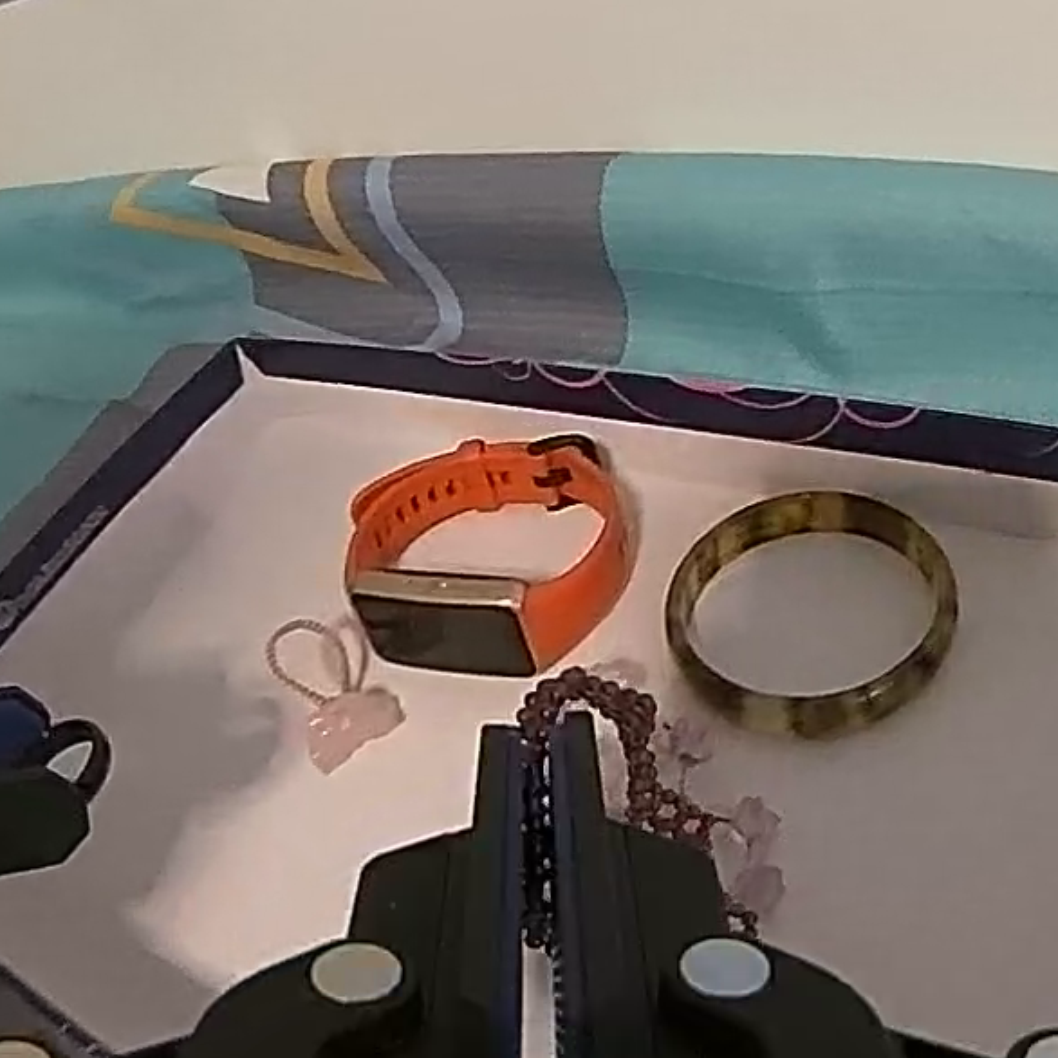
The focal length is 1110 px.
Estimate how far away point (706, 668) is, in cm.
21.6
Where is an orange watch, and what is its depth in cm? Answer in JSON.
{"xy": [463, 623], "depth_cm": 23.4}
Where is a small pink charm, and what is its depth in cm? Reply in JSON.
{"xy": [352, 714], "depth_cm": 24.4}
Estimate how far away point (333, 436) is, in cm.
32.4
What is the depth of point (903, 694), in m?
0.206
